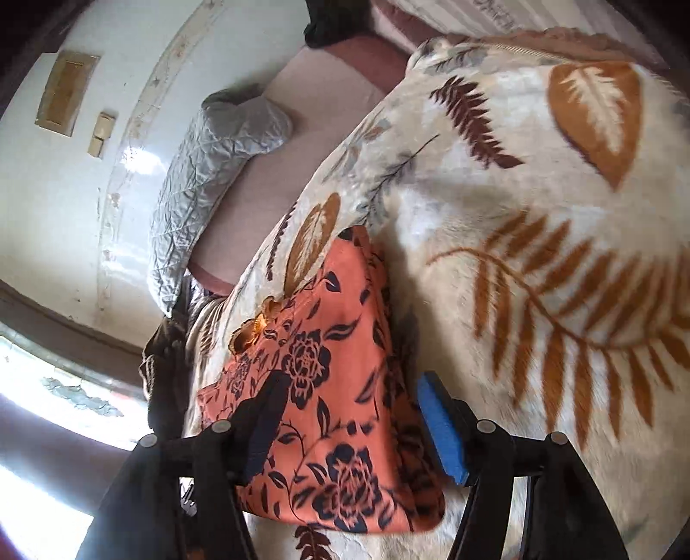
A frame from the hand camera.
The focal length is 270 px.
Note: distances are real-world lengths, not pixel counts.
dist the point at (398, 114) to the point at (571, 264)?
The distance from the point at (398, 114) to the point at (571, 264) is 12.9 inches.
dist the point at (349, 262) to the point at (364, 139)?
The distance from the point at (349, 262) to the point at (364, 139) is 10.6 inches.
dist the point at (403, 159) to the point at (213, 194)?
The distance from the point at (403, 159) to the point at (213, 194) is 16.3 inches.
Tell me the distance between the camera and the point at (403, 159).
The point at (403, 159) appears at a camera distance of 10.4 inches.
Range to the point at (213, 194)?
From the lens, the point at (213, 194) is about 18.7 inches away.
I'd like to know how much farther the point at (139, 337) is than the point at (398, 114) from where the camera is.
The front-to-back separation from the point at (398, 114) back to the point at (139, 337) is 33.2 inches.
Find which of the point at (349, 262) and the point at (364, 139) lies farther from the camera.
Checking the point at (349, 262) against the point at (364, 139), the farther from the camera turns out to be the point at (364, 139).
